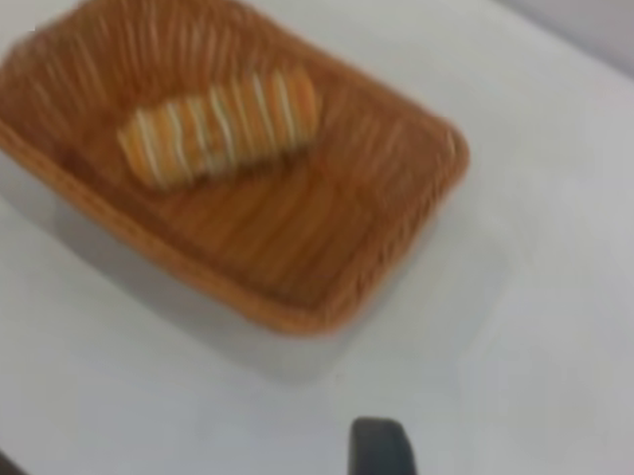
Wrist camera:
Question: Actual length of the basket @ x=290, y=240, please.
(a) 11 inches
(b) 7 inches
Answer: a

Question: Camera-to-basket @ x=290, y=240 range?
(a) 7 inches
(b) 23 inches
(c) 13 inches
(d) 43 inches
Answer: b

